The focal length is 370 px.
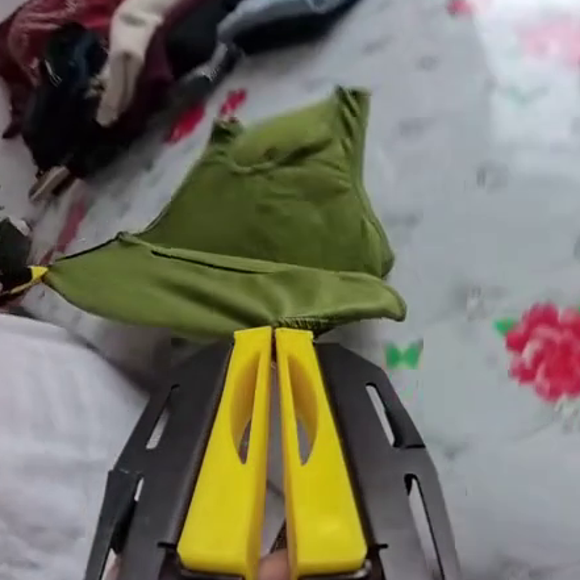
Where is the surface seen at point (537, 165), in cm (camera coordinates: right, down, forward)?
(23.4, -12.4, 30.3)

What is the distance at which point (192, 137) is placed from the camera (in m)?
0.717

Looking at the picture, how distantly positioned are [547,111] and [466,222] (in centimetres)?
16.5

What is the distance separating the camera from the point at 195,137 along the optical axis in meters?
0.709

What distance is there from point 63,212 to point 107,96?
0.513 metres

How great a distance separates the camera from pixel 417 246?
0.342m

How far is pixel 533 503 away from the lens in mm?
201

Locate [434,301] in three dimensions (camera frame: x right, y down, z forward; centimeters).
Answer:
(12.6, 0.8, 31.1)

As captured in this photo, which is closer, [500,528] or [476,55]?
[500,528]

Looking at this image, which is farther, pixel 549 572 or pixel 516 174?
pixel 516 174

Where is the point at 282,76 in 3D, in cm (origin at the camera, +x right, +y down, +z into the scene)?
(-0.8, -38.4, 61.6)

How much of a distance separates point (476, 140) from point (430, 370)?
24.4 cm

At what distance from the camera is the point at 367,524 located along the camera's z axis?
60 mm

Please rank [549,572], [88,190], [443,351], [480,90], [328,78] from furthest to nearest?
[88,190] > [328,78] > [480,90] > [443,351] > [549,572]

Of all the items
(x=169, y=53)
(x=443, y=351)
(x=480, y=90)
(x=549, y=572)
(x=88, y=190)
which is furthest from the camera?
(x=88, y=190)

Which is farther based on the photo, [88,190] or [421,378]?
[88,190]

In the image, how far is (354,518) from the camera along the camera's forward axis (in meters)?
0.061

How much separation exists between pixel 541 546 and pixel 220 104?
82.4 cm

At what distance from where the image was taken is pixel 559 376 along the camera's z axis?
0.755ft

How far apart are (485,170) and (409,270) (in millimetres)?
129

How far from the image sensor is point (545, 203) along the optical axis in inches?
11.29

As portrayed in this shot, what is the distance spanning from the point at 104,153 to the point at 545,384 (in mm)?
1101

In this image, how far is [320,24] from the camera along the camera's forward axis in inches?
22.93
